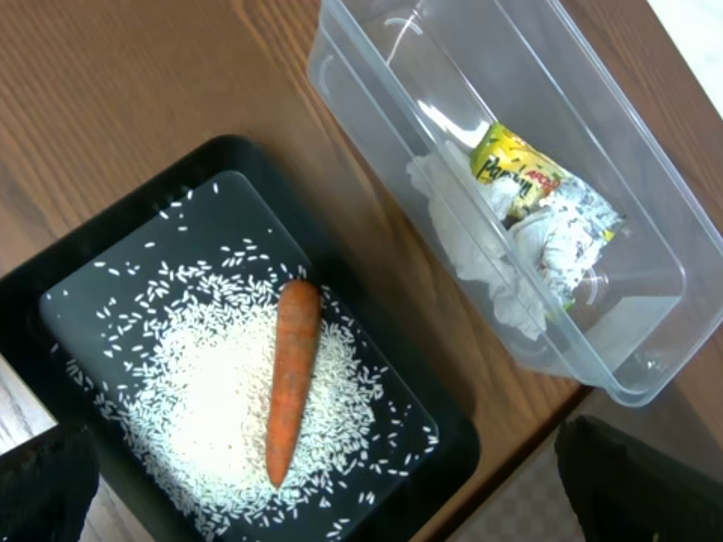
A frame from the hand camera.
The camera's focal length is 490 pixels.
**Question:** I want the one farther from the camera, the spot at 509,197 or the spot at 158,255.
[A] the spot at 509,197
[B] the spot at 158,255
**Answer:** [A]

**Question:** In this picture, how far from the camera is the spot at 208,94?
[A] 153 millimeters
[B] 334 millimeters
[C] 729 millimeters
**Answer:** [B]

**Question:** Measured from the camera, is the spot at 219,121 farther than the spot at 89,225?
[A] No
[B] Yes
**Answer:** [B]

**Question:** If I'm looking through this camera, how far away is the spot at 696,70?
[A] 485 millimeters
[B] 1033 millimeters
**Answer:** [A]

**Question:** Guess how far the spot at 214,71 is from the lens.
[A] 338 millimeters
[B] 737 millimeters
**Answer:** [A]

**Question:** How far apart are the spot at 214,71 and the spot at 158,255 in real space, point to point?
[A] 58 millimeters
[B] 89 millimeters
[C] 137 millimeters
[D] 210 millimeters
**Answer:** [C]

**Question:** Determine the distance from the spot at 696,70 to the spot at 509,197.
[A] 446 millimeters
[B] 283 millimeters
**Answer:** [B]

